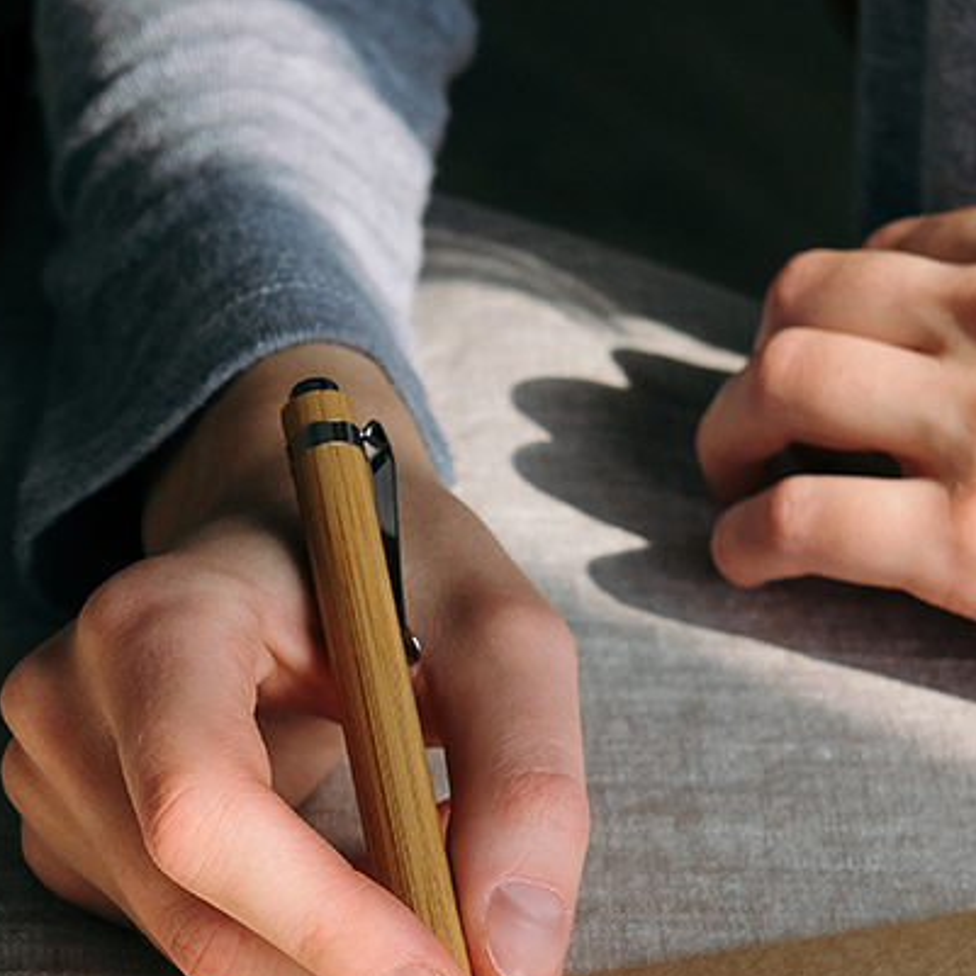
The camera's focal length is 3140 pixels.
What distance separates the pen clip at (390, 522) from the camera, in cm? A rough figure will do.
Close to 49 centimetres.
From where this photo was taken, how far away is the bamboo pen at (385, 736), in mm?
Approximately 462 millimetres.
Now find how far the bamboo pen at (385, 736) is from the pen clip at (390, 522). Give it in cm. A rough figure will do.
My estimate is 5 centimetres.
